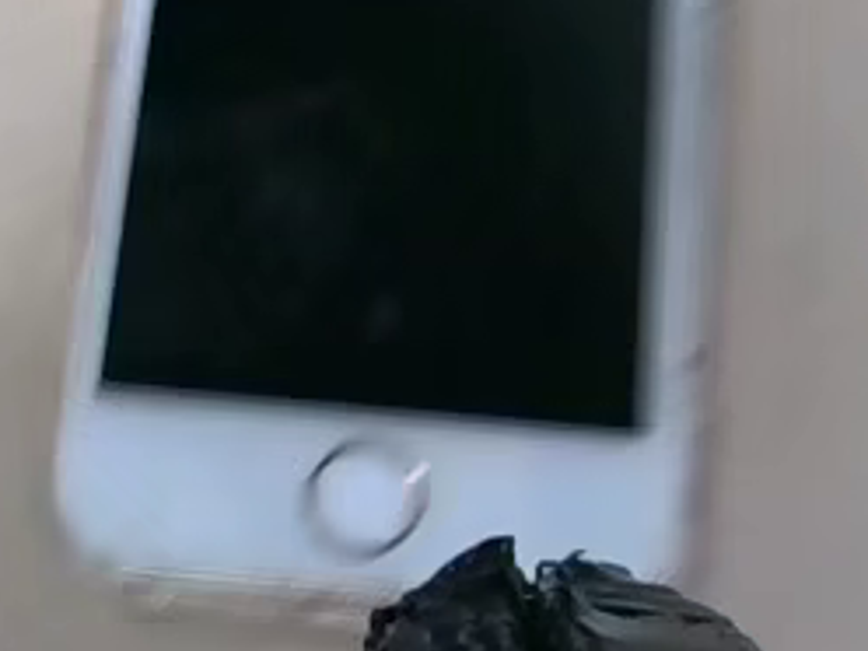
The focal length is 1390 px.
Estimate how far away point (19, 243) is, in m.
0.140
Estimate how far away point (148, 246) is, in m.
0.135
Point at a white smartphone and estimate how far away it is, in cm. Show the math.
Position in the image: (390, 302)
Endpoints: (108, 115), (716, 143)
Size in pixels = sqrt((716 - 108)^2 + (143 - 115)^2) = 609 px
True size ≈ 6.1 cm
Distance = focal length * true size / size in pixels = 1390 * 6.1 / 609 = 13.9 cm
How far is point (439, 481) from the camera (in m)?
0.130
